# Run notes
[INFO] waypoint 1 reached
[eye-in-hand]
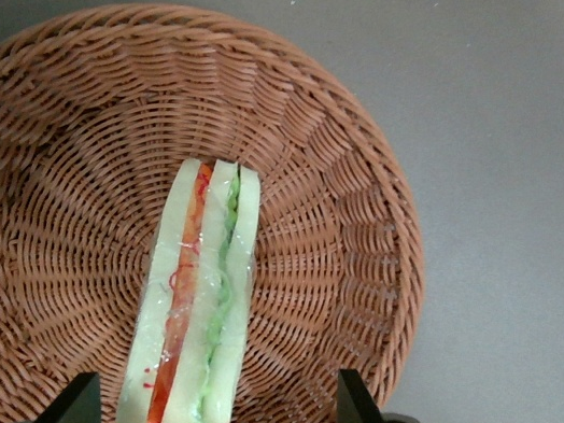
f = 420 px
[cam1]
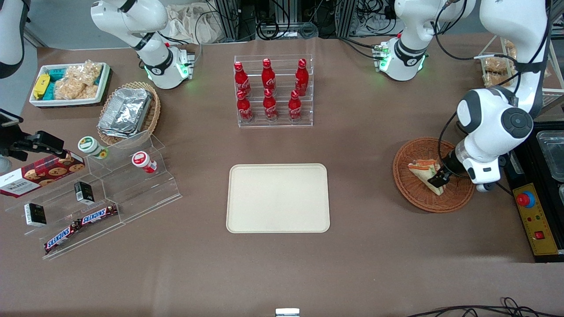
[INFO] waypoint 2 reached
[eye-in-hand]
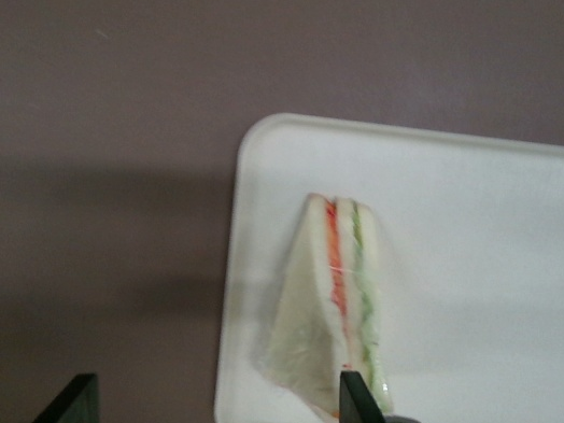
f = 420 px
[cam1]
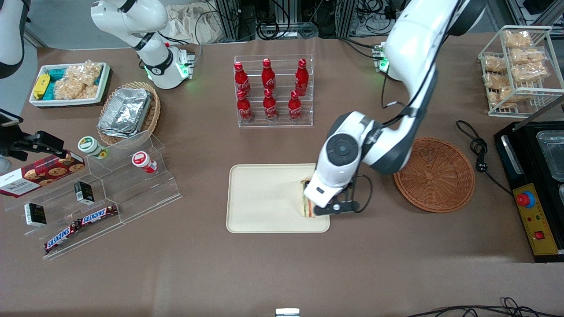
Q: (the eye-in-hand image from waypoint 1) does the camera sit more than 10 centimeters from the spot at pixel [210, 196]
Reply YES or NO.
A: YES.
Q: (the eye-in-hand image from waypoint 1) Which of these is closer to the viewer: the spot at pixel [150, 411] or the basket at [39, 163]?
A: The spot at pixel [150, 411].
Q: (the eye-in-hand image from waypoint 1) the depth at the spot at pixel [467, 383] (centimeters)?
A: 30.6 centimeters.
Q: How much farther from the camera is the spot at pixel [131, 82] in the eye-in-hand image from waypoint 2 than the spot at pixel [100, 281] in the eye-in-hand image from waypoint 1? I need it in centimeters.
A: 4.0 centimeters.
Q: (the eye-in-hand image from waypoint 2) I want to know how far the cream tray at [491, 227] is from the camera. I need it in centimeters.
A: 32.3 centimeters.
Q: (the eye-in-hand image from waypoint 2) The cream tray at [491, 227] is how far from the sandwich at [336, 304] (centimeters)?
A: 14.8 centimeters.
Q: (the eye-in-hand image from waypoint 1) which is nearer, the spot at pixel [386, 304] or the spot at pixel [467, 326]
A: The spot at pixel [386, 304].
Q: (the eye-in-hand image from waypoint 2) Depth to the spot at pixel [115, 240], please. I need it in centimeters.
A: 32.1 centimeters.
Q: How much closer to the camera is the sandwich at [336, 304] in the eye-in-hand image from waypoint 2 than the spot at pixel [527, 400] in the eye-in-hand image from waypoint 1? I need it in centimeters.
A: 4.8 centimeters.
